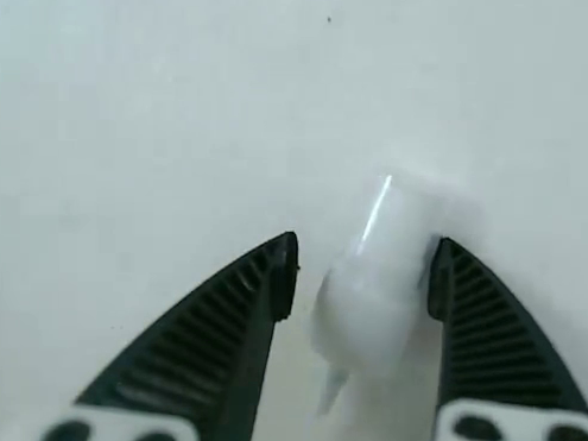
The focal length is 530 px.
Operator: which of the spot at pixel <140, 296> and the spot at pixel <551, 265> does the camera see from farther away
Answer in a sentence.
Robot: My answer is the spot at pixel <140, 296>.
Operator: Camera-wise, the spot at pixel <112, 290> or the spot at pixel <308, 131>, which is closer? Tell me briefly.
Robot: Looks like the spot at pixel <308, 131>.
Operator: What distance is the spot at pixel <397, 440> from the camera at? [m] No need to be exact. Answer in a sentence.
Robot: It's roughly 0.16 meters from the lens.
